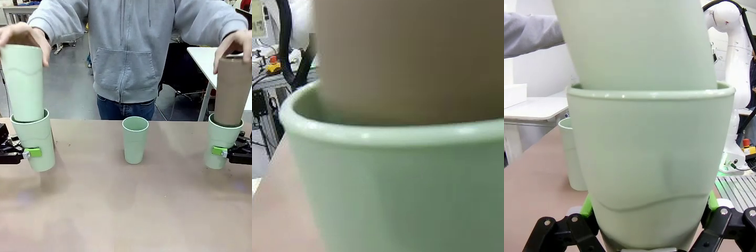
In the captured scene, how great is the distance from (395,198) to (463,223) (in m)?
0.012

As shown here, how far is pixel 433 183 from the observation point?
0.060m

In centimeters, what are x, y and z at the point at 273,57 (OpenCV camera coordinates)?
(-73.8, -47.1, 276.7)

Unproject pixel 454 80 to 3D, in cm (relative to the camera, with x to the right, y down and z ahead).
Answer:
(1.2, -0.7, 6.5)

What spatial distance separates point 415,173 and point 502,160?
0.013 meters

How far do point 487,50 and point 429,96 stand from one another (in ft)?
0.040

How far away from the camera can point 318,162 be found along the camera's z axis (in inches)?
2.74

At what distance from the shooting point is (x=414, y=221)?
65 mm

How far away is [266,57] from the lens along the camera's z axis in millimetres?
2806

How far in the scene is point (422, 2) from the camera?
6.2cm

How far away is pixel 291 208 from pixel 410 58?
1.713 feet

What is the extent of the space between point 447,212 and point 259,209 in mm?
551

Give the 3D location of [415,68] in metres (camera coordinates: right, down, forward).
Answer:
(0.006, -0.009, 0.066)

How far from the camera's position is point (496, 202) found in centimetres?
6.0

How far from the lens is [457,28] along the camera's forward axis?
2.43 inches

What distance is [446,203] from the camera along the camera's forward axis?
6.1 cm

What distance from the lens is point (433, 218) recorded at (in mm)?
63
